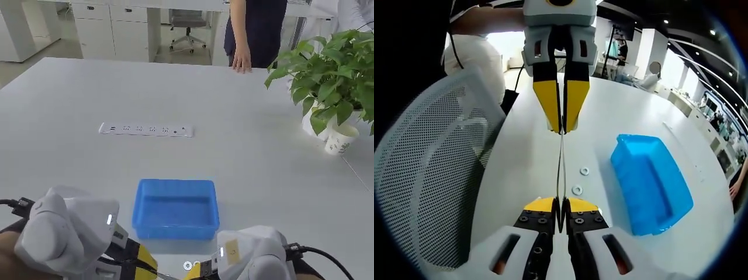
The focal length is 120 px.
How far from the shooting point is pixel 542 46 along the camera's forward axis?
94 mm

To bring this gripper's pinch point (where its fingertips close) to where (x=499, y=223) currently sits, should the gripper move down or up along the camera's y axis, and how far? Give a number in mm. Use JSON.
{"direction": "down", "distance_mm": 43}

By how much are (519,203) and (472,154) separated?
0.424 feet

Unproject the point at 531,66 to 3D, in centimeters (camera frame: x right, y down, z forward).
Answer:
(-2.9, -7.2, 9.8)

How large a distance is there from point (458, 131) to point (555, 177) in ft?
0.621

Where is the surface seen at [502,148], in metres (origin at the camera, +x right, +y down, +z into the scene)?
(-0.111, 0.010, 0.213)

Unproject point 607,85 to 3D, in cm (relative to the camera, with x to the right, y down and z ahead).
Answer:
(25.1, -31.5, 59.4)

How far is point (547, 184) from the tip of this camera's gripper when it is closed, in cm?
5.5

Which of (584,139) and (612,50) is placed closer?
(584,139)

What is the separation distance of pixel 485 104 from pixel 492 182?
174 mm

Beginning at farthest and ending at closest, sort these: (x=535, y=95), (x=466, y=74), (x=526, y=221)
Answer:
(x=535, y=95) → (x=466, y=74) → (x=526, y=221)

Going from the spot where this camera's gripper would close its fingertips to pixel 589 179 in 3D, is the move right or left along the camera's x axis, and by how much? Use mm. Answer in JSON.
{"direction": "right", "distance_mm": 39}

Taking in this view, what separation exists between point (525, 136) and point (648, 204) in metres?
0.241

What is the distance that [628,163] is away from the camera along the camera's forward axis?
0.165 metres

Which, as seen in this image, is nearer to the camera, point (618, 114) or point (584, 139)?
point (584, 139)

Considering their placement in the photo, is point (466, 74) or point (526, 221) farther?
point (466, 74)

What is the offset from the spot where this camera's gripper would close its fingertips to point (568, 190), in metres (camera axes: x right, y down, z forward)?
(0.005, 0.008, 0.045)

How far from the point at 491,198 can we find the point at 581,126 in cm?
23.4

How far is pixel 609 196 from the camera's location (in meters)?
0.167

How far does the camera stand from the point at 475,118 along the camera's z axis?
203mm

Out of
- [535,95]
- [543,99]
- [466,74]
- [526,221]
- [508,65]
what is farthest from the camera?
[508,65]

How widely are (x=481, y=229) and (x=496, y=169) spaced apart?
104 millimetres

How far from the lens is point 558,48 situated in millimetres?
110

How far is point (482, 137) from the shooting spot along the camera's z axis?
0.719 feet

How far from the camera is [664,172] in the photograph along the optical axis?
180 mm

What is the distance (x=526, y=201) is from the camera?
15.0 centimetres

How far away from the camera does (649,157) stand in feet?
0.739
